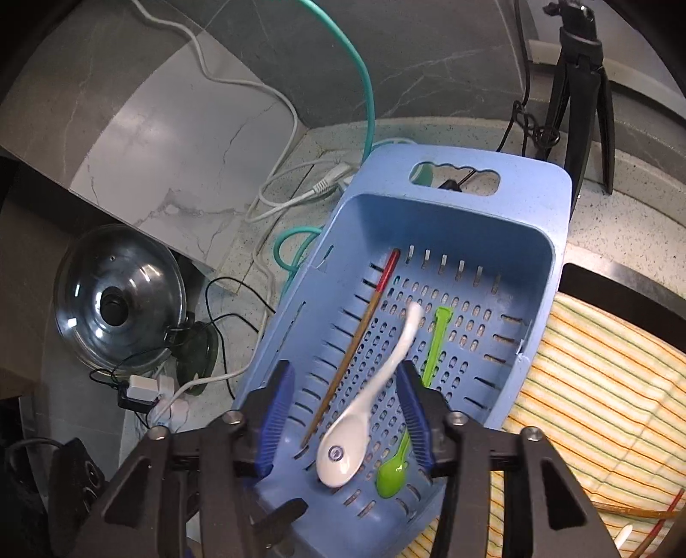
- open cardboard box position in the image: not found
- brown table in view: nope
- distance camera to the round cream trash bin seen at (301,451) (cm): no round cream trash bin visible
- basket pixel: (506,223)
